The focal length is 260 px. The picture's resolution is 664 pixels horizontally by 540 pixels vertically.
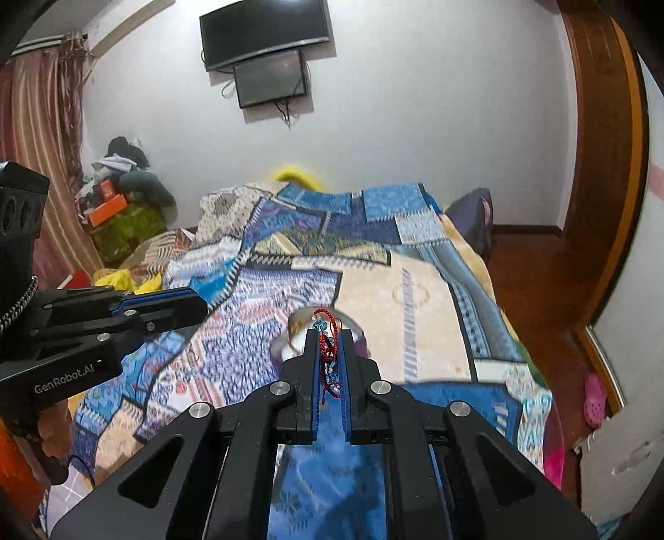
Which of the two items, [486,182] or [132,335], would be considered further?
[486,182]

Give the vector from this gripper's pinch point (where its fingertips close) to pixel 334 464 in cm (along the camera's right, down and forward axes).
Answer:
(0.8, 11.8, 3.9)

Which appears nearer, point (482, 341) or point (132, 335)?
point (132, 335)

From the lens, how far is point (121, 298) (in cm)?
11.9

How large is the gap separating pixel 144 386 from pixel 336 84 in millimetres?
1514

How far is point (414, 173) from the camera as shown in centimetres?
139.2

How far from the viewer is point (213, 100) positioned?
1.200 metres

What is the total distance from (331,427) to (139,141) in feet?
6.867

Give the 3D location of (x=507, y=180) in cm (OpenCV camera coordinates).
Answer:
(123.3, -63.5, 131.0)

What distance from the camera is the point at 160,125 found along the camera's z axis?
127.3 centimetres

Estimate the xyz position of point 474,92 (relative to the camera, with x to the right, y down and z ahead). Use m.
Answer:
(0.886, -1.074, 1.024)

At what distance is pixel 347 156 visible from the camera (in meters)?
1.381

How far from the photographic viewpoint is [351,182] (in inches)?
58.07

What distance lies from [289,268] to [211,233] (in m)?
0.402

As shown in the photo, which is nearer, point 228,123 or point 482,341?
point 482,341

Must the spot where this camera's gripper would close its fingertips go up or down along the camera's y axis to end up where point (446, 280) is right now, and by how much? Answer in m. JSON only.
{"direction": "up", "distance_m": 0.028}

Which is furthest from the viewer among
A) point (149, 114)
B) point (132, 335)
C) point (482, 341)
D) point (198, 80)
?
point (149, 114)

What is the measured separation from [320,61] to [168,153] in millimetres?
1168

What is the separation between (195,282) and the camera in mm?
589

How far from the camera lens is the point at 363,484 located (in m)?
0.147

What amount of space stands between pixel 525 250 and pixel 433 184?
821 mm

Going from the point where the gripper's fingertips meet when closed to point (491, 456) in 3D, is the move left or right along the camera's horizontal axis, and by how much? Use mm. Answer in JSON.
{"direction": "right", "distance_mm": 45}

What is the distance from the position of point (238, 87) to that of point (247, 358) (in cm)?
145.8

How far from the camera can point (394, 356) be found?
0.259 metres

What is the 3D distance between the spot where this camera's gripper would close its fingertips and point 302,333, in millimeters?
170

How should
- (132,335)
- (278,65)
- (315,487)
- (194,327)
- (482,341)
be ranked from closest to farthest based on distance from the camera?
(132,335) → (315,487) → (482,341) → (194,327) → (278,65)

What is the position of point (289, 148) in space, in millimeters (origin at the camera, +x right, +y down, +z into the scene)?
(-204, -747, 1378)
